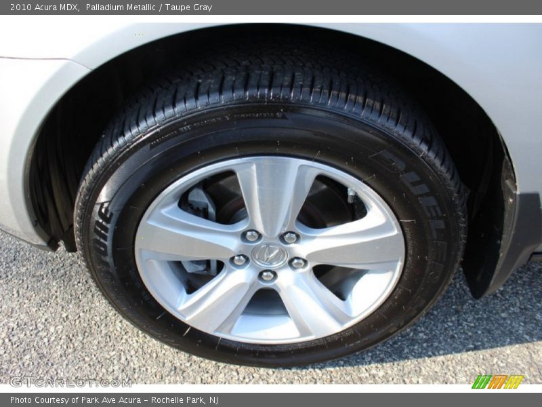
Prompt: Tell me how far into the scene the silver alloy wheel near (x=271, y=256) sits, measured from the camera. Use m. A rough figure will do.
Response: The depth is 1.49 m.

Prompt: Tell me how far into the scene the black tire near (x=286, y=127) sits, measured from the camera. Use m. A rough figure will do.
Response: The depth is 1.33 m.

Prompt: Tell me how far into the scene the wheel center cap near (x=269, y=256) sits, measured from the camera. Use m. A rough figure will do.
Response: The depth is 1.49 m.

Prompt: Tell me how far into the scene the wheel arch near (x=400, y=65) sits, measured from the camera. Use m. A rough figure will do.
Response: The depth is 1.48 m.

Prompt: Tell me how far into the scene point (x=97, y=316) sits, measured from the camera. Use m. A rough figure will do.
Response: The depth is 1.70 m.

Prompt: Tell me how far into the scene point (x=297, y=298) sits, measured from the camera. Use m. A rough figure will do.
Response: The depth is 1.53 m.

